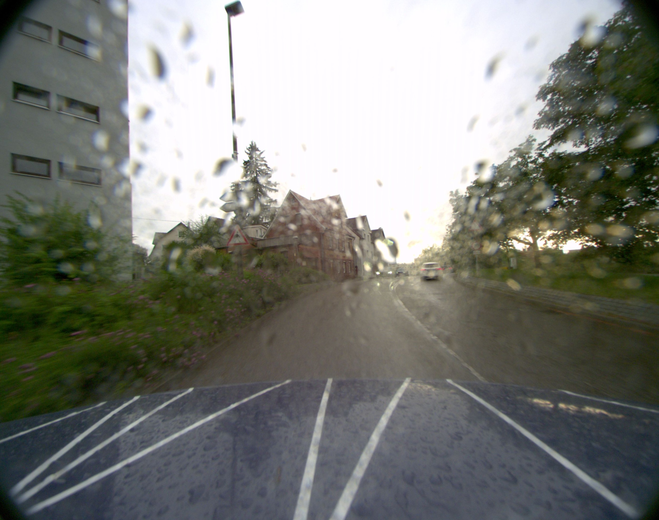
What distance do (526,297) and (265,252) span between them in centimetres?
1944

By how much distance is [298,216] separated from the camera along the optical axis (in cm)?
2715

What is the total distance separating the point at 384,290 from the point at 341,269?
15.3 metres

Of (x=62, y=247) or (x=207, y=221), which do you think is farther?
(x=207, y=221)

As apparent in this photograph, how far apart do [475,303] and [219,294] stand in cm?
880

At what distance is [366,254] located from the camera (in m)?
39.0

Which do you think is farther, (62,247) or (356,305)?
(356,305)

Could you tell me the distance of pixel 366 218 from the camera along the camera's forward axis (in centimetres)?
4033

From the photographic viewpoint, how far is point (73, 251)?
498 centimetres

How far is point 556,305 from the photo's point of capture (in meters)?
6.82

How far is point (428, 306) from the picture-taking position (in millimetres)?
8508

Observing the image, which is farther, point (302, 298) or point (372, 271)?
point (372, 271)

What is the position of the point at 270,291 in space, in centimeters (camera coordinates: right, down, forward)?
(-205, 97, 788)

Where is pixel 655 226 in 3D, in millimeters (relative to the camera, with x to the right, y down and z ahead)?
(10731, -1200, 7643)

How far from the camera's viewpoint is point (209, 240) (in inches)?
1010

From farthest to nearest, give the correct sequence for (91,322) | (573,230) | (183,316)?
(573,230) → (183,316) → (91,322)

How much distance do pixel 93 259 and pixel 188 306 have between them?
2345 mm

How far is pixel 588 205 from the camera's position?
9.92 metres

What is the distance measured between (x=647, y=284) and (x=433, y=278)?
32.8ft

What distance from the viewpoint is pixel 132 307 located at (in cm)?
399

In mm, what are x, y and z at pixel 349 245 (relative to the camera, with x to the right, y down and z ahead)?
(2570, -2353, 32465)

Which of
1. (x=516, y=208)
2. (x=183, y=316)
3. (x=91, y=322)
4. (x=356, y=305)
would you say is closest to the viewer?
(x=91, y=322)

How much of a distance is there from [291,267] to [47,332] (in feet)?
58.1
